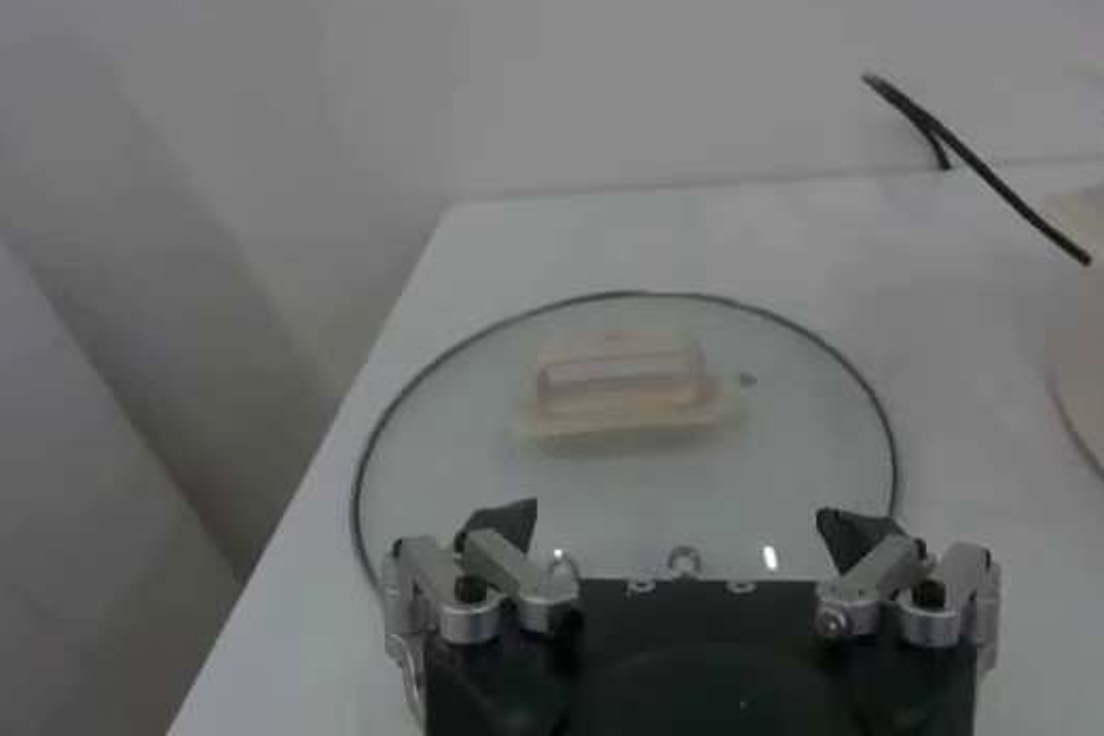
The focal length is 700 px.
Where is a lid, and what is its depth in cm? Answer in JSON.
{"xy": [711, 491], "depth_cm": 33.7}
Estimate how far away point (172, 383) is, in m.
0.741
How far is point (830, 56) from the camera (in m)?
0.561
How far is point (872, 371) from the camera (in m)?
0.407
